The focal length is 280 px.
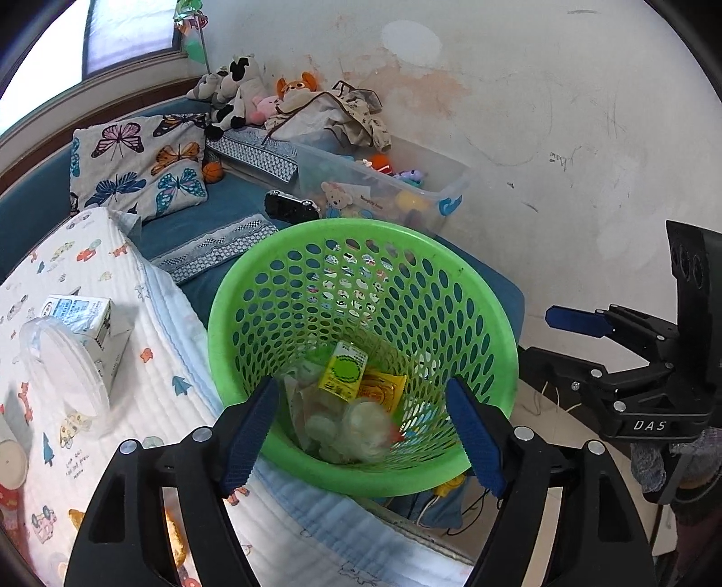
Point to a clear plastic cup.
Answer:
(361, 427)

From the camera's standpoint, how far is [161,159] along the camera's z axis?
2.364ft

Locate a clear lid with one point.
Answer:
[68,370]

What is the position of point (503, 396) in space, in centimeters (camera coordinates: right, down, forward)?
(12.0, 7.4, 20.2)

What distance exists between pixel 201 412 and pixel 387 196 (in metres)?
0.561

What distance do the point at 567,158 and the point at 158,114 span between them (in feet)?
4.722

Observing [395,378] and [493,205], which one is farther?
[493,205]

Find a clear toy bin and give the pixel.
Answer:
(384, 190)

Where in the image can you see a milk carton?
[86,316]

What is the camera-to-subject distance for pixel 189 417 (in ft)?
0.488

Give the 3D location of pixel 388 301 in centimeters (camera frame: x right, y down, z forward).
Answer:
(3.8, -0.7, 37.3)

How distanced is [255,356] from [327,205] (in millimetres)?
548

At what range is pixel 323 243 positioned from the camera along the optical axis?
0.977 feet

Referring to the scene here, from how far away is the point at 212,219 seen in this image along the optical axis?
768mm

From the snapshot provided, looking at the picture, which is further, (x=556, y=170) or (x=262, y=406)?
(x=556, y=170)

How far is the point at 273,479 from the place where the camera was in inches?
5.44

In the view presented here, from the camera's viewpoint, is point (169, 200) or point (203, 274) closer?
point (203, 274)

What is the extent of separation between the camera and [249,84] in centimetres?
77.2

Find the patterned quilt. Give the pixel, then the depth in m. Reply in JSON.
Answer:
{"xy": [149, 361], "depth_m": 0.164}

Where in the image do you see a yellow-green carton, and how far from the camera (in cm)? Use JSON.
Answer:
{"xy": [345, 370], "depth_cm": 38.7}

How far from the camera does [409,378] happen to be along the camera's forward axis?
1.332ft

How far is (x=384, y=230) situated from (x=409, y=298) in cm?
9.6

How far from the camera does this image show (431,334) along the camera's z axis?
1.154ft
